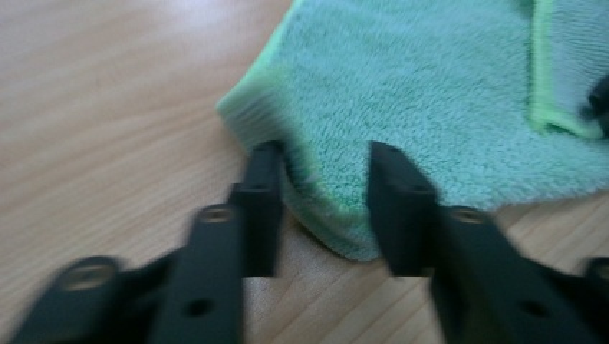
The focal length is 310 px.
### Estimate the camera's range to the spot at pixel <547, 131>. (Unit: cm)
In this image, the depth of the spot at pixel <547, 131> is roughly 13.3 centimeters.

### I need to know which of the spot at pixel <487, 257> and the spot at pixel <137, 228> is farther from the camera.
Seen from the camera, of the spot at pixel <487, 257> and the spot at pixel <137, 228> the further one is the spot at pixel <137, 228>.

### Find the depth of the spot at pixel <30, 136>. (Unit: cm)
From the viewpoint of this photo, the spot at pixel <30, 136> is 14.4 centimeters away.

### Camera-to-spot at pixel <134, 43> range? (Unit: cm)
The depth of the spot at pixel <134, 43> is 16.9 centimeters.

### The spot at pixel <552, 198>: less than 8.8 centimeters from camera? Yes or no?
no

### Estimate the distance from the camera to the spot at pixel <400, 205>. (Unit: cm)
The spot at pixel <400, 205> lies at roughly 7.8 centimeters from the camera.

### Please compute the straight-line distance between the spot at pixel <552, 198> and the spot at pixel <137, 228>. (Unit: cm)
distance from the spot at pixel <552, 198> to the spot at pixel <137, 228> is roughly 16.6 centimeters

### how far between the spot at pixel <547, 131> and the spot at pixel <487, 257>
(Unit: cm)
The 3D distance between the spot at pixel <547, 131> and the spot at pixel <487, 257> comes to 10.5 centimeters.

